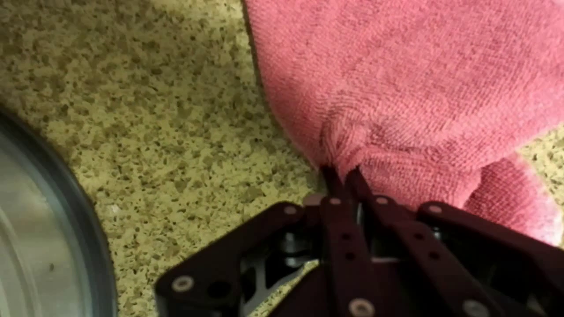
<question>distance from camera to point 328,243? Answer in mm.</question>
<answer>About 95 mm from the camera.</answer>
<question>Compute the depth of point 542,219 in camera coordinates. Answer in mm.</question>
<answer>Depth: 157 mm.</answer>
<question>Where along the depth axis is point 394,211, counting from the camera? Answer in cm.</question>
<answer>Maybe 12.1 cm.</answer>
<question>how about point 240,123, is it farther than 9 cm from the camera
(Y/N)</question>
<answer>Y.</answer>
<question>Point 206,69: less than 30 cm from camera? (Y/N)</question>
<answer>Y.</answer>
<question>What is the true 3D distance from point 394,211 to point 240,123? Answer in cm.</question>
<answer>It comes to 9.3 cm.</answer>
